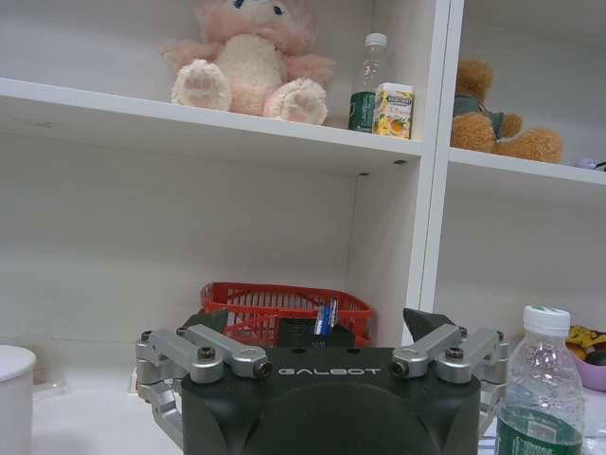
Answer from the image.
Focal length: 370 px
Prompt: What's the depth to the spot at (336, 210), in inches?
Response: 27.1 in

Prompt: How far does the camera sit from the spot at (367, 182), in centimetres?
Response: 63.9 cm

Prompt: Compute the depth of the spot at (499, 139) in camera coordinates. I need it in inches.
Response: 25.5 in

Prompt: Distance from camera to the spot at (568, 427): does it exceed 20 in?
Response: no

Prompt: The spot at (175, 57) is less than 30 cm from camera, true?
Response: no

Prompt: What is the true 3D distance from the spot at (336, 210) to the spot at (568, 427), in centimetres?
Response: 46.9 cm

